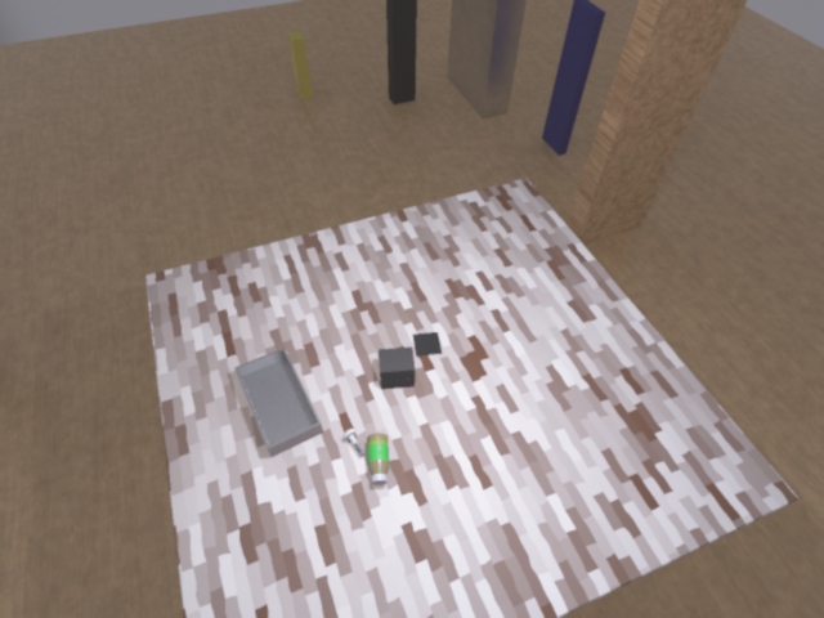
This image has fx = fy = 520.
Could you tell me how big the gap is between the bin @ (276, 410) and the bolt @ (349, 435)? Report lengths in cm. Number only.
4.7
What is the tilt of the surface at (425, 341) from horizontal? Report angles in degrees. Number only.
0
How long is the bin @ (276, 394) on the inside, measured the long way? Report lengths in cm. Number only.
20.8
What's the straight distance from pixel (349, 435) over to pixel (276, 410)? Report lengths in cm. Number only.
18.0
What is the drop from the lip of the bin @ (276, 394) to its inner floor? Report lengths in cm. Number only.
3.6
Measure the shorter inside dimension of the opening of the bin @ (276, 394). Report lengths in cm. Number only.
10.6
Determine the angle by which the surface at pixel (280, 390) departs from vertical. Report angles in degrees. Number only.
90
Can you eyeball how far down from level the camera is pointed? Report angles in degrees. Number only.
51
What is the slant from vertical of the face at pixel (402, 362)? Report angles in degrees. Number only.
90
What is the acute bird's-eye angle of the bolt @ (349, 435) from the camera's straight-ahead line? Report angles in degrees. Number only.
36
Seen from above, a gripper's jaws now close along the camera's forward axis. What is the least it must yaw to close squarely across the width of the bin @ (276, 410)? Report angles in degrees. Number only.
61
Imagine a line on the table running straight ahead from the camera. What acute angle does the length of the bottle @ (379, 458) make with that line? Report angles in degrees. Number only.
5
